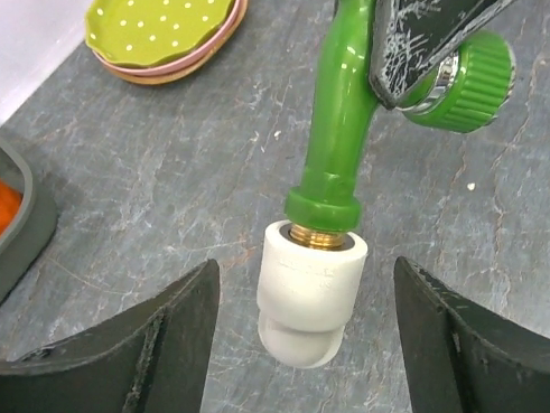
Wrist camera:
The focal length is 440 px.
The z-distance from the camera to point (67,354) is 3.0in.
Point (121,374) lies at a distance from point (85,87) of about 23.2in.
The distance between the camera and point (481,226) comes out to 14.4in.
In camera coordinates, point (54,147) has a depth of 21.9in.
Along the camera's viewing axis, point (121,374) is 2.8in out.
From the lens, point (390,169) is about 16.3in away.
